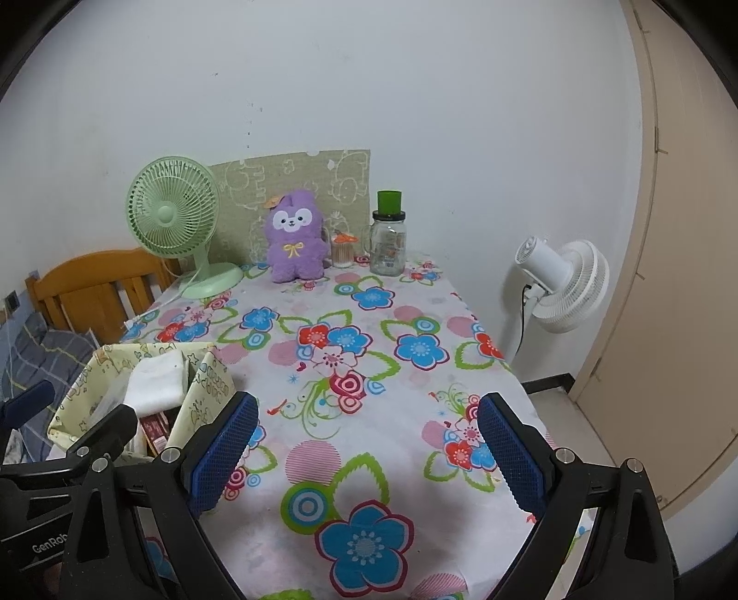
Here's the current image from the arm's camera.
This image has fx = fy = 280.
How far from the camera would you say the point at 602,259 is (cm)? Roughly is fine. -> About 55 cm.
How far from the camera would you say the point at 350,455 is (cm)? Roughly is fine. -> About 27 cm.
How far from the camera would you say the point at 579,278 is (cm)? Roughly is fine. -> About 59 cm.
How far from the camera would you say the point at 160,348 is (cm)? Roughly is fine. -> About 27 cm.
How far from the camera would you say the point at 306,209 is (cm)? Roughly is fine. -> About 61 cm.
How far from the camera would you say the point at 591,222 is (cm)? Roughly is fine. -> About 74 cm.
